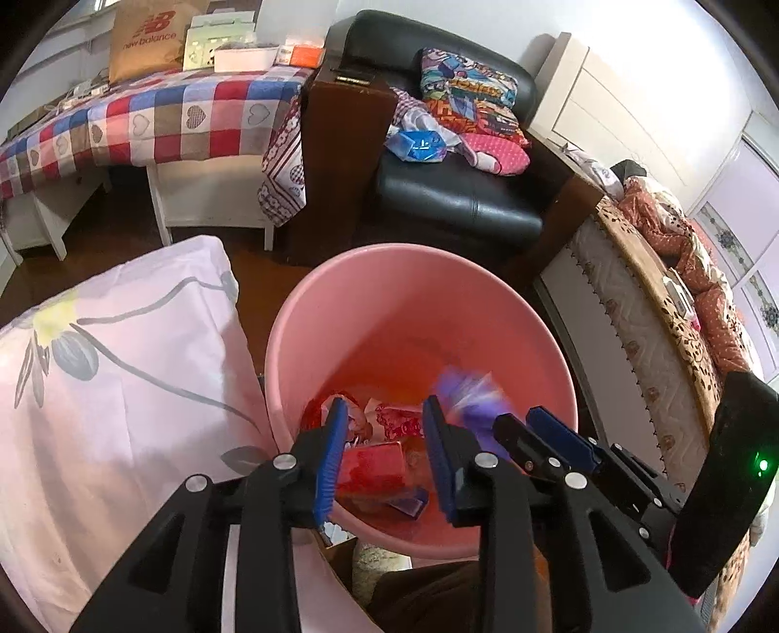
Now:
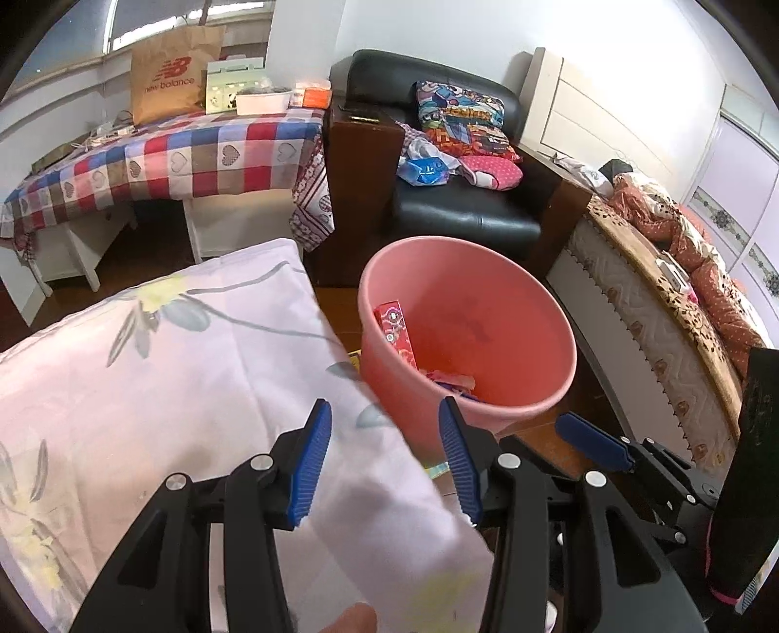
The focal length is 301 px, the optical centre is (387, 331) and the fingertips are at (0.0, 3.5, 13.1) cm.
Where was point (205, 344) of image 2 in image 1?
[91, 398]
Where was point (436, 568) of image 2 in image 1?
out of view
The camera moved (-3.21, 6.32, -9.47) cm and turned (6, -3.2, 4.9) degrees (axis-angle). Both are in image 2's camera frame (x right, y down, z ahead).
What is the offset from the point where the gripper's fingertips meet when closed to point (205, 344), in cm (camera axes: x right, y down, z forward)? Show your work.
In image 1: (91, 398)
Lens distortion: too large to triangulate
Depth: about 22.2 cm
Right of the camera: about -15.5 cm
Down from the camera: about 1.2 cm
From the fingertips = (right, down, depth) - fingertips = (-15.5, 1.2, 22.2) - (0.0, 3.5, 13.1) = (-15.5, -2.3, 9.1) cm
Would the fingertips close on that exact spot? no
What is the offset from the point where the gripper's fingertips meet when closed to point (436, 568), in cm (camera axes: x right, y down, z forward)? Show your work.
In image 1: out of view, so can't triangulate
Depth: about 14.6 cm
Right of the camera: about 3.2 cm
Down from the camera: about 15.2 cm
From the fingertips = (right, down, depth) - fingertips = (3.2, 15.2, 14.6) - (0.0, 3.5, 13.1) = (3.2, 11.7, 1.5) cm
Would the fingertips close on that exact spot? no
